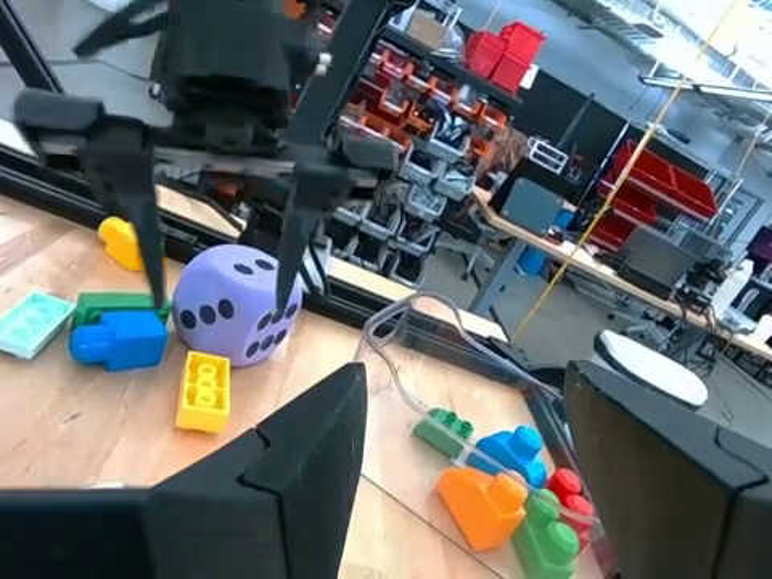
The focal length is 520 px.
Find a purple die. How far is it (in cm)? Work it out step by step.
Position in the image: (237, 311)
Edge pixels: (179, 280), (293, 328)
Apparent size = sqrt((293 - 179)^2 + (328 - 280)^2) = 124 px
Physical size: about 10.4 cm
Distance = focal length * physical size / apparent size = 520 * 10.4 / 124 = 43.6 cm
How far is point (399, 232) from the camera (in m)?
2.241
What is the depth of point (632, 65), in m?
4.752
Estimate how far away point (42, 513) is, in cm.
3.4
